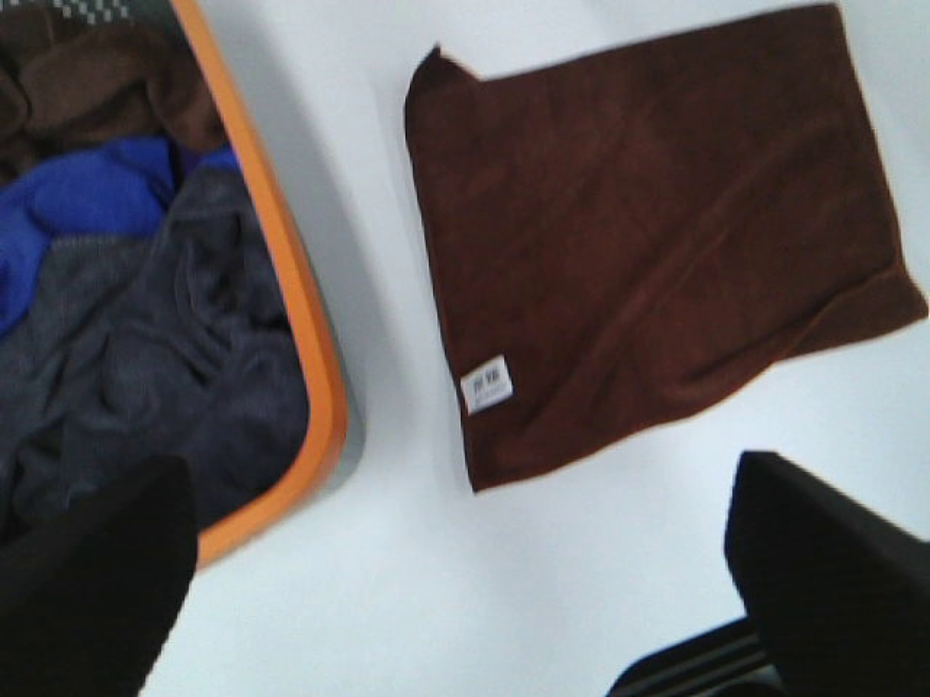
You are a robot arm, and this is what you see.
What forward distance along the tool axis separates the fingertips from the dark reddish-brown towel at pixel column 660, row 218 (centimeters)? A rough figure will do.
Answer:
~39 centimeters
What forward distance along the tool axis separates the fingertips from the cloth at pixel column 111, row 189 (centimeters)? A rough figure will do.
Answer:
~33 centimeters
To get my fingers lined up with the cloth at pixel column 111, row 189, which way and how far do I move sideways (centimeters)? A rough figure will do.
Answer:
left by 20 centimeters
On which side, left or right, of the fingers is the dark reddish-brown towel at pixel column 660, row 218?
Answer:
right
